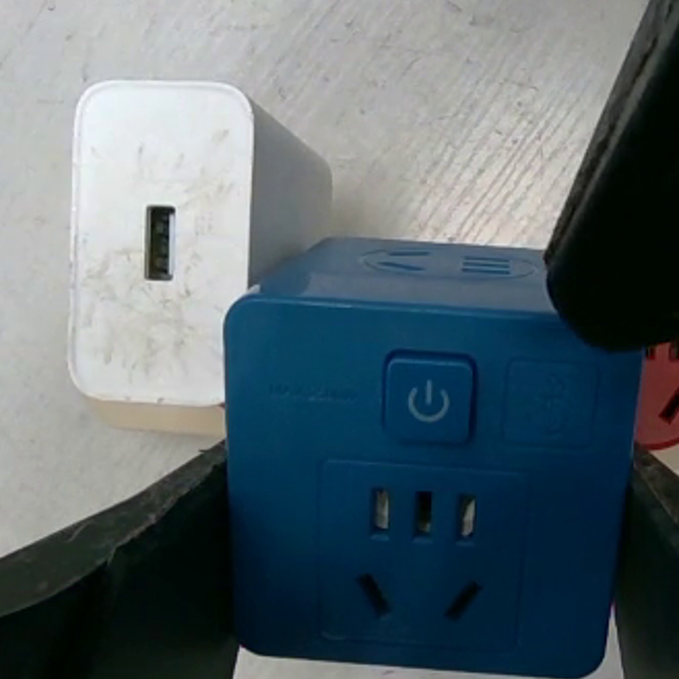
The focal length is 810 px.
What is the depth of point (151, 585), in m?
0.096
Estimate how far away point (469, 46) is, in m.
0.214
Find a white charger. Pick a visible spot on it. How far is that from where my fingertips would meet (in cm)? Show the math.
Where the fingertips would meet: pixel (431, 458), depth: about 14.9 cm
White charger: pixel (199, 192), depth: about 13.5 cm
Forward = object depth - fingertip depth = 13.5 - 14.9 = -1.4 cm
Right of the fingertips: about -3.8 cm
Down from the fingertips: about -4.6 cm
Total distance = sqrt(forward^2 + right^2 + down^2) = sqrt((-1.4)^2 + (-3.8)^2 + (-4.6)^2) = 6.1 cm
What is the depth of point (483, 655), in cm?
12.5
